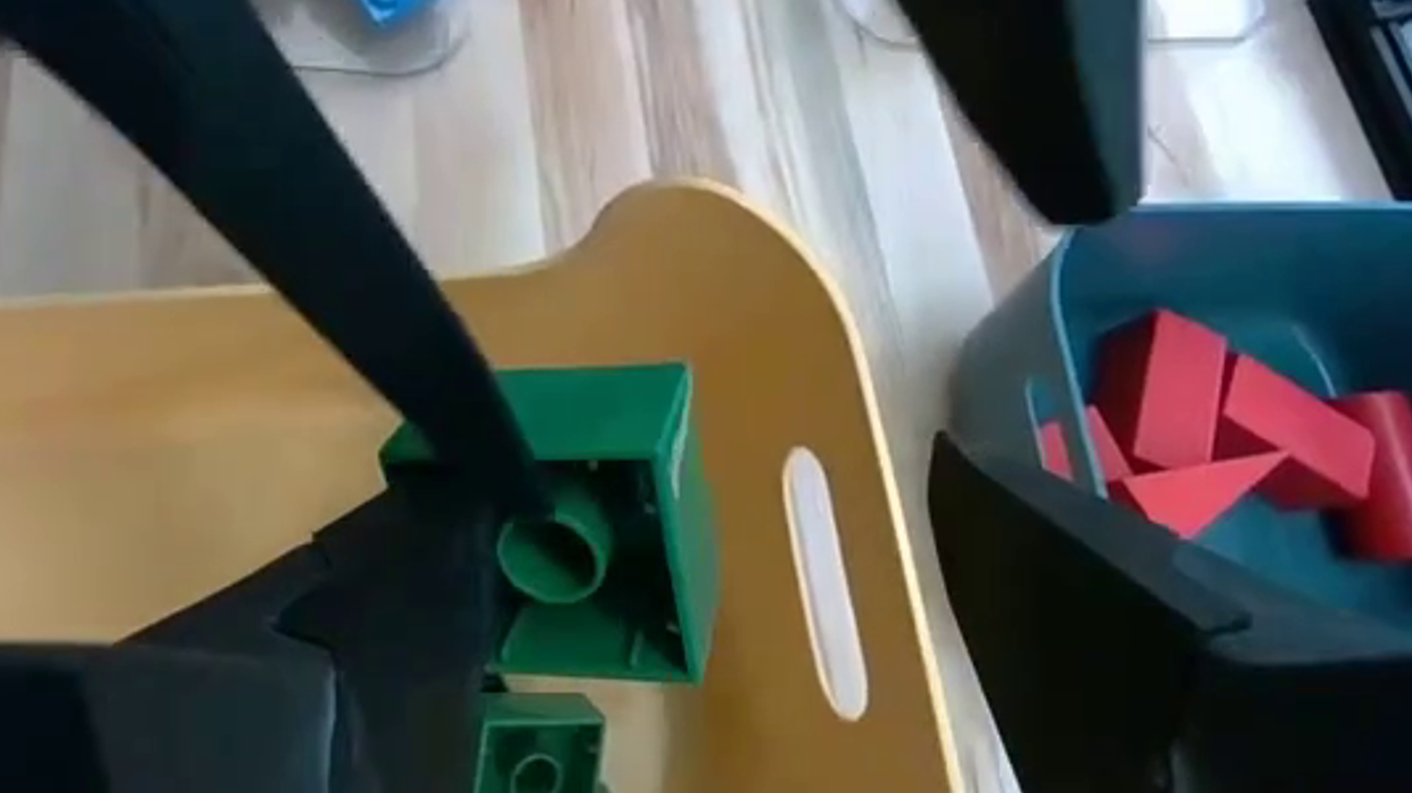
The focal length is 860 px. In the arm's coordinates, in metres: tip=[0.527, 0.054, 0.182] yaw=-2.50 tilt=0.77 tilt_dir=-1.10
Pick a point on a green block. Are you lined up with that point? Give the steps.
Green block: pixel (577, 516)
Spot straight below the gripper: (713, 477)
Offset right in the picture ≈ -0.018 m
Offset up in the picture ≈ -0.008 m
Picture right, in the arm's axes = (cos(yaw), sin(yaw)) = (cos(-2.50), sin(-2.50)) = (-0.801, -0.598)
Picture up, in the arm's axes = (-sin(yaw), cos(yaw)) = (0.598, -0.801)
Move = offset right × picture right + offset up × picture up = -0.018 × (-0.801, -0.598) + (-0.008) × (0.598, -0.801) = (0.010, 0.017) m
New position = tip + move = (0.527, 0.054) + (0.010, 0.017) = (0.537, 0.071) m
Distance to move = √(0.010² + 0.017²) = 0.01972 m
Lined up (within 0.02 m)? 0.01972 < 0.02, so yes
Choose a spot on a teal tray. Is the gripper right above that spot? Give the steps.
Teal tray: pixel (1016, 376)
Spot straight below the gripper: (713, 477)
Offset right in the picture ≈ 0.134 m
Offset up in the picture ≈ 0.067 m
Picture right, in the arm's axes = (cos(yaw), sin(yaw)) = (cos(-2.50), sin(-2.50)) = (-0.801, -0.598)
Picture up, in the arm's axes = (-sin(yaw), cos(yaw)) = (0.598, -0.801)
Move = offset right × picture right + offset up × picture up = 0.134 × (-0.801, -0.598) + 0.067 × (0.598, -0.801) = (-0.067, -0.134) m
New position = tip + move = (0.527, 0.054) + (-0.067, -0.134) = (0.460, -0.080) m
Distance to move = √((-0.067)² + (-0.134)²) = 0.150 m
Lined up (within 0.02 m)? 0.150 ≥ 0.02, so no
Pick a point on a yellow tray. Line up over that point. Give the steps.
Yellow tray: pixel (88, 455)
Spot straight below the gripper: (713, 477)
Offset right in the picture ≈ -0.146 m
Offset up in the picture ≈ 0.038 m
Picture right, in the arm's axes = (cos(yaw), sin(yaw)) = (cos(-2.50), sin(-2.50)) = (-0.801, -0.598)
Picture up, in the arm's axes = (-sin(yaw), cos(yaw)) = (0.598, -0.801)
Move = offset right × picture right + offset up × picture up = -0.146 × (-0.801, -0.598) + 0.038 × (0.598, -0.801) = (0.140, 0.057) m
New position = tip + move = (0.527, 0.054) + (0.140, 0.057) = (0.667, 0.111) m
Distance to move = √(0.140² + 0.057²) = 0.151 m
Lined up to begin with (within 0.02 m)? 0.151 ≥ 0.02, so no
